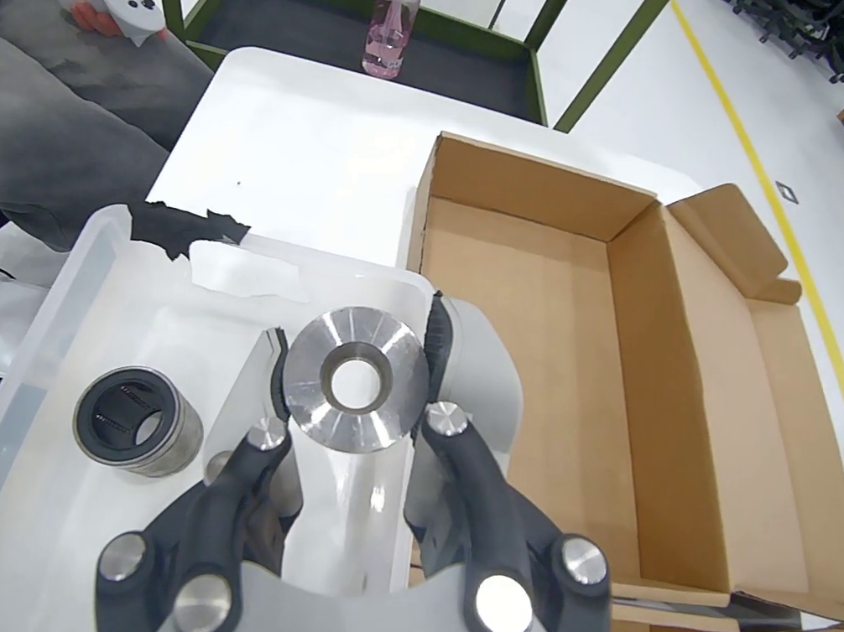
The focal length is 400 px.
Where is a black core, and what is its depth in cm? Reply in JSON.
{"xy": [138, 425], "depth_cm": 23.9}
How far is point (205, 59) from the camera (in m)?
0.613
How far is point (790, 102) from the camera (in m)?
2.267
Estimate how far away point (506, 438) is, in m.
0.100
